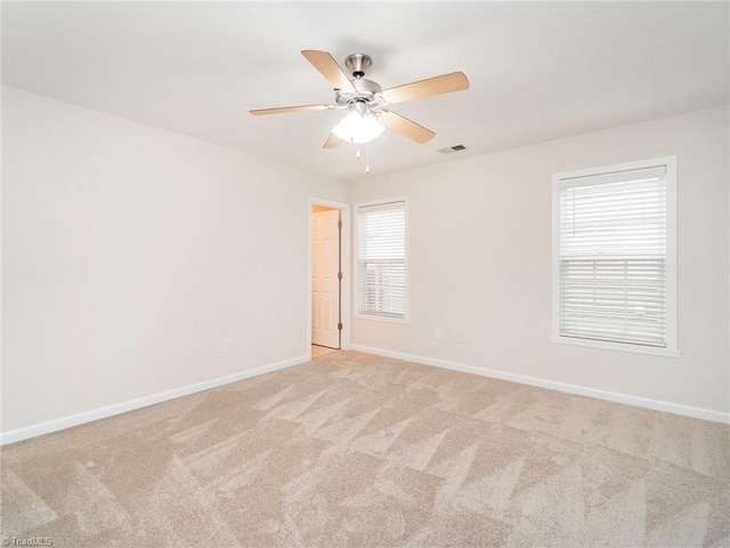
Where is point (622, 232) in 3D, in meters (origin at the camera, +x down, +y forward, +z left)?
(-0.38, 3.31, -2.33)

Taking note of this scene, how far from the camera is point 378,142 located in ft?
12.1

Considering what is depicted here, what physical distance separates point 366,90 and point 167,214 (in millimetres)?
2310

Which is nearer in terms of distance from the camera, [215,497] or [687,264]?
[215,497]

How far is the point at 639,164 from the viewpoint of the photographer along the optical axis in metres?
3.21

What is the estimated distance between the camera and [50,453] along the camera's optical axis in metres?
2.41

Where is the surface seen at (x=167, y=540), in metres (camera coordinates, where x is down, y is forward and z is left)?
(1.21, 1.66, 0.90)

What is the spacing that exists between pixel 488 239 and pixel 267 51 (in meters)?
2.92

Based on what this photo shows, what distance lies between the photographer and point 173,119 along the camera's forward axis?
3113 millimetres

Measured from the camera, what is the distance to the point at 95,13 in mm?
1831

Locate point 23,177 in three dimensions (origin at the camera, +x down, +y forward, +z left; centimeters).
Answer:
(-69, 261, 244)

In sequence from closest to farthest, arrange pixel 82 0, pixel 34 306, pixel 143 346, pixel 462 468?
1. pixel 82 0
2. pixel 462 468
3. pixel 34 306
4. pixel 143 346

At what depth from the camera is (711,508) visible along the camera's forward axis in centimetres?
187

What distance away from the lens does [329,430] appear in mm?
2746

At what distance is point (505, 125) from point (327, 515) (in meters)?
3.22

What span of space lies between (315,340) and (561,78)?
15.0 feet

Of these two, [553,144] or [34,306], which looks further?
[553,144]

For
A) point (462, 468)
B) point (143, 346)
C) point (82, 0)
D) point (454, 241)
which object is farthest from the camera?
point (454, 241)

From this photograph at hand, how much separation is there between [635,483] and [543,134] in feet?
9.43

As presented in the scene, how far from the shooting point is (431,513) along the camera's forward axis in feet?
6.03

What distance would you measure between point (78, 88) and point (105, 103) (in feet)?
0.76

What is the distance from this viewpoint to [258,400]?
3393 millimetres

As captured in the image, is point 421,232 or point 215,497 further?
point 421,232
